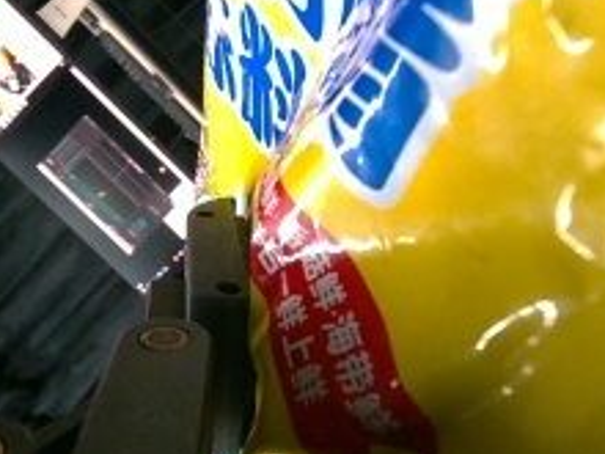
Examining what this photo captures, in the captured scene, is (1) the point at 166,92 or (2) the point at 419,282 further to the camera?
(1) the point at 166,92

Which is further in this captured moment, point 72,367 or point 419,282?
point 72,367

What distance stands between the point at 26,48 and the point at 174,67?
2.144ft

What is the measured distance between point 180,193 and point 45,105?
482 mm

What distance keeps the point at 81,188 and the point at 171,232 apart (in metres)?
0.31

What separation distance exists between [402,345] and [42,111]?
1849 mm

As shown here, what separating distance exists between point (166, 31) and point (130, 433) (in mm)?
2109

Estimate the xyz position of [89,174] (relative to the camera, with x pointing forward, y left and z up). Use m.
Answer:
(1.756, 0.653, 0.161)

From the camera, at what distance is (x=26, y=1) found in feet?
5.22

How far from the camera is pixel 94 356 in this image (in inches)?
89.31

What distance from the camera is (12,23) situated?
1598 mm

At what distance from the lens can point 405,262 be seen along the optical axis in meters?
0.07

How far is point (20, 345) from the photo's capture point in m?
2.20

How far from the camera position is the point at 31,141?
1712mm

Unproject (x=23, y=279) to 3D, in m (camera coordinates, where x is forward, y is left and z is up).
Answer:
(2.164, 1.078, -0.202)

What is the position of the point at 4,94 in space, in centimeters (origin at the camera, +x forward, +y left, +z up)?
(163.2, 86.6, 38.7)

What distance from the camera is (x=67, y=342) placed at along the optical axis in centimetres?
223.9

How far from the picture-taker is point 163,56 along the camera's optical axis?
4.162 ft

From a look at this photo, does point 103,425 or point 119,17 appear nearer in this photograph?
point 103,425

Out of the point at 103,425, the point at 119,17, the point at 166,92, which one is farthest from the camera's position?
the point at 166,92

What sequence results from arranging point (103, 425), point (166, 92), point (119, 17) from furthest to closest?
point (166, 92)
point (119, 17)
point (103, 425)

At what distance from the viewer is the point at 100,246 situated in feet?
5.90
